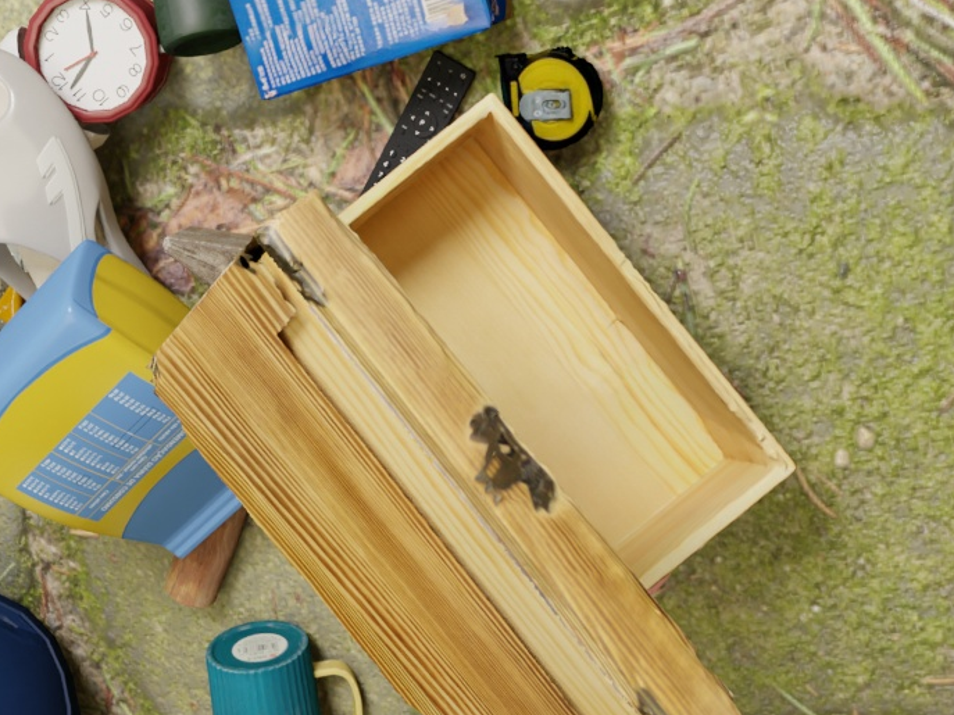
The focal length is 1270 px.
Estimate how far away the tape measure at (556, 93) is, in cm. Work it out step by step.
Opposite edges: (502, 99), (604, 99)
True span ~ 6.2 cm
Apparent span = 604 - 502 = 102 px
Depth = focal length * true span / apparent span = 1270 * 6.2 / 102 = 77.2 cm
